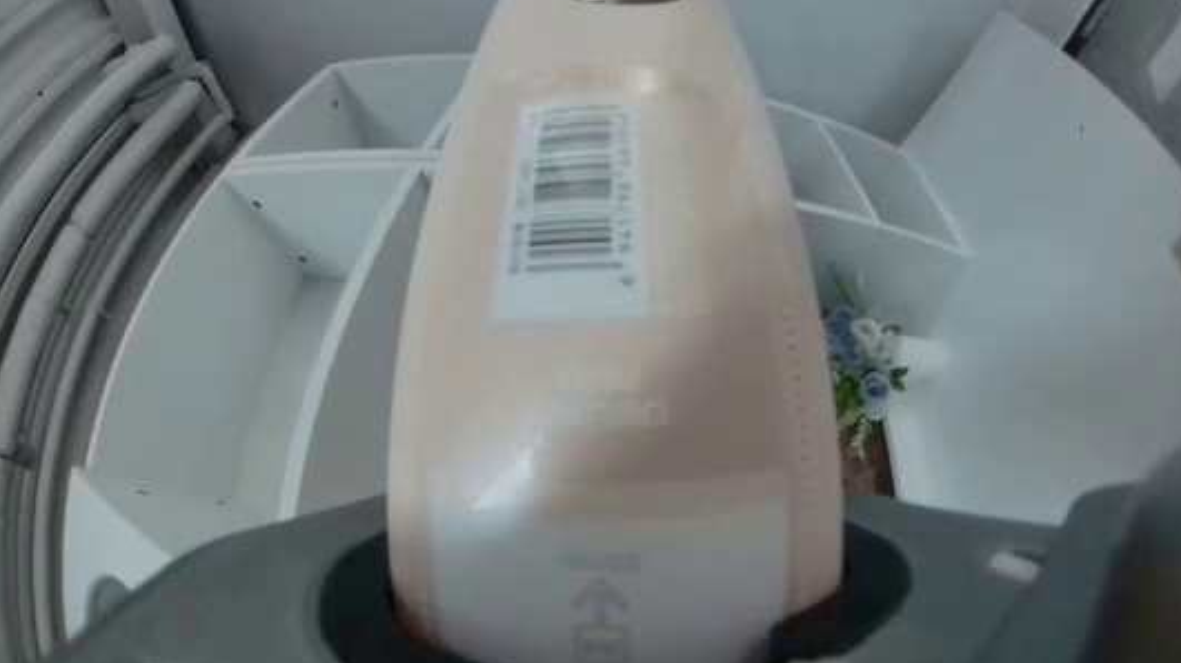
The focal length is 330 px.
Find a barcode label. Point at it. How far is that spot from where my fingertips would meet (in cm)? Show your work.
Where the fingertips would meet: at (645, 467), depth ≈ 11.0 cm
Barcode label: at (570, 261), depth ≈ 7.3 cm
Forward = object depth - fingertip depth = 7.3 - 11.0 = -3.7 cm
Right of the fingertips ≈ -2.0 cm
Down from the fingertips ≈ -6.5 cm
Straight-line distance = √(forward² + right² + down²) = √((-3.7)² + (-2.0)² + (-6.5)²) = 7.7 cm
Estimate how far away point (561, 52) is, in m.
0.094
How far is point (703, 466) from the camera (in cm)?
6.2
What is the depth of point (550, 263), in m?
0.073
